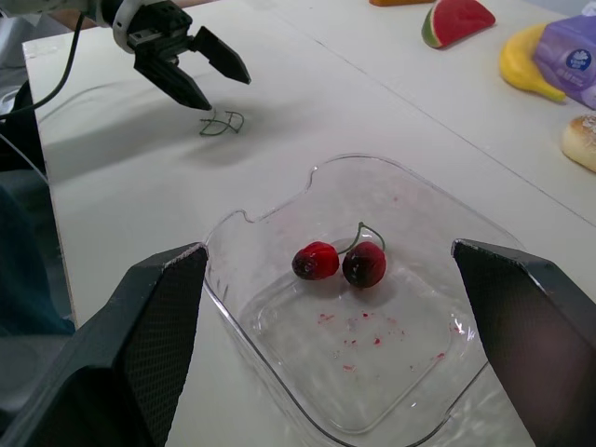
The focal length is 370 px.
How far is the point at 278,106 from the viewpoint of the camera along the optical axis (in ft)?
1.401

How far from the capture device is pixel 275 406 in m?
0.215

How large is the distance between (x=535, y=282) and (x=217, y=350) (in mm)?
209

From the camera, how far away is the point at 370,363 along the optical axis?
0.231 meters

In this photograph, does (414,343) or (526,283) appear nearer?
(526,283)

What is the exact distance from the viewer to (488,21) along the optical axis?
0.550 metres

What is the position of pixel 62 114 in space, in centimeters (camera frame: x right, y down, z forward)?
(-28.0, -13.4, 43.3)

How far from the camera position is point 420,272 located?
0.268 m

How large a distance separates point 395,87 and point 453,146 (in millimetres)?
126

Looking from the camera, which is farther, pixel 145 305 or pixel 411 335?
pixel 411 335

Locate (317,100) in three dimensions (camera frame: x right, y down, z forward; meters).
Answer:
(0.023, -0.150, 0.434)

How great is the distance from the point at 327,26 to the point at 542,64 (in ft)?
1.017

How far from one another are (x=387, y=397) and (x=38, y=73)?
22.83 inches

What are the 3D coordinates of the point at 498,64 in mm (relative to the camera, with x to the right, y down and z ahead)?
(266, -214, 478)

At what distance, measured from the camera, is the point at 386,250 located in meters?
0.282

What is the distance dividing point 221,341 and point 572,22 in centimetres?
50.9

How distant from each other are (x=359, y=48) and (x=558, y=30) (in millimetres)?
238

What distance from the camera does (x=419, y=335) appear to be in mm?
240

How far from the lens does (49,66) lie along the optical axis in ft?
1.652

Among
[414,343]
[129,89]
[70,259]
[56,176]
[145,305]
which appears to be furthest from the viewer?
[129,89]

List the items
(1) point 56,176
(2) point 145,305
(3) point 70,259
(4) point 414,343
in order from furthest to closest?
1. (1) point 56,176
2. (3) point 70,259
3. (4) point 414,343
4. (2) point 145,305

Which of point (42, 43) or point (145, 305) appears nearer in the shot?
point (145, 305)

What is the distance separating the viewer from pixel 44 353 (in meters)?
0.387
